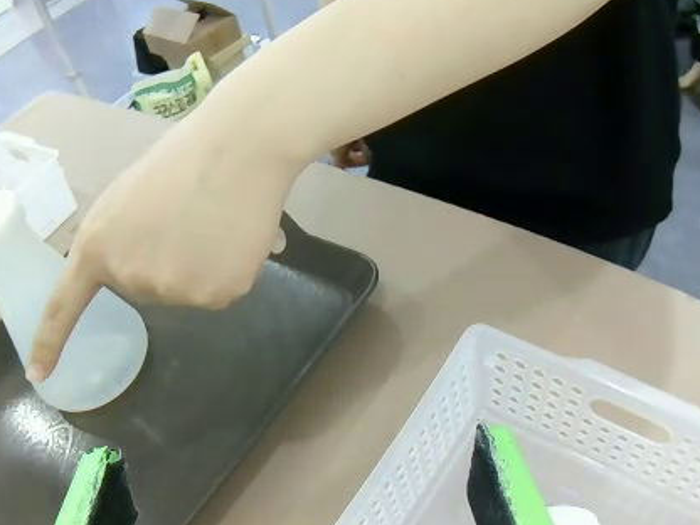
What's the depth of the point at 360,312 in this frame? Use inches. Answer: ~18.2 inches
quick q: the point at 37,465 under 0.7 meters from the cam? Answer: Yes
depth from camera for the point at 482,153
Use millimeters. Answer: ~558 millimeters
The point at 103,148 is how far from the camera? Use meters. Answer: ~0.701 meters
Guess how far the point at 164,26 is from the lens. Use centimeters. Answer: ~215.1 centimeters
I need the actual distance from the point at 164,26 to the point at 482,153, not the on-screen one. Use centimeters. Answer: ~196.8 centimeters
